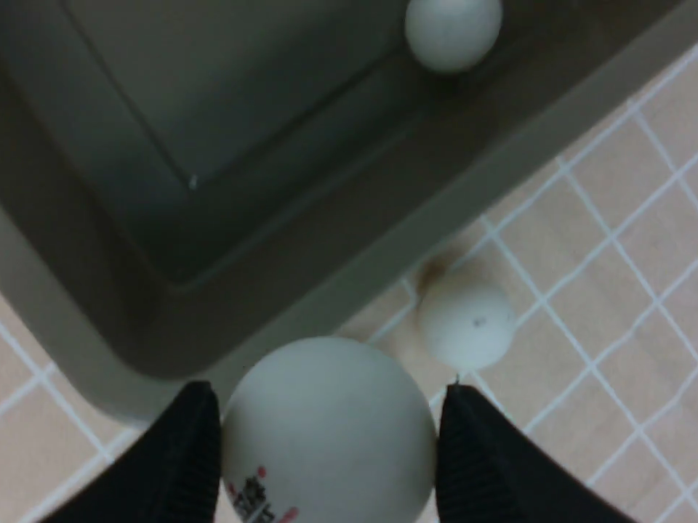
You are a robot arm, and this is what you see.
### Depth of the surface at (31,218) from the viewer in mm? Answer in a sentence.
That's 192 mm.

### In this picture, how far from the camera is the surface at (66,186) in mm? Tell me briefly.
Looks like 245 mm.

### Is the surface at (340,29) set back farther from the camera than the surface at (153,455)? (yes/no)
yes

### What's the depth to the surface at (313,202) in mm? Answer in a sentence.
I'd say 288 mm.

